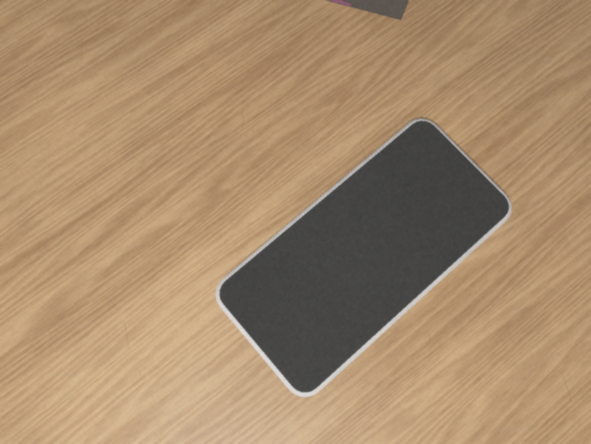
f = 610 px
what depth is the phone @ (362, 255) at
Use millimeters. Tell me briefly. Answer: Approximately 328 millimeters.
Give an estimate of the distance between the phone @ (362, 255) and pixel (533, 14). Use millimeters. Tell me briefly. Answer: Roughly 190 millimeters in a straight line.
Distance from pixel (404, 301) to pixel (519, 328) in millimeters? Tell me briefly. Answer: Approximately 64 millimeters.
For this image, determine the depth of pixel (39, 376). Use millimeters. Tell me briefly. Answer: About 318 millimeters from the camera.
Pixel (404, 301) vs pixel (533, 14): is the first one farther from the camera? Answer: no
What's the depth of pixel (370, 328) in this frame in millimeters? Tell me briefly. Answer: I'd estimate 318 millimeters.
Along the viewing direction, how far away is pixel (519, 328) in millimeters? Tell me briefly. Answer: Its depth is about 327 millimeters.
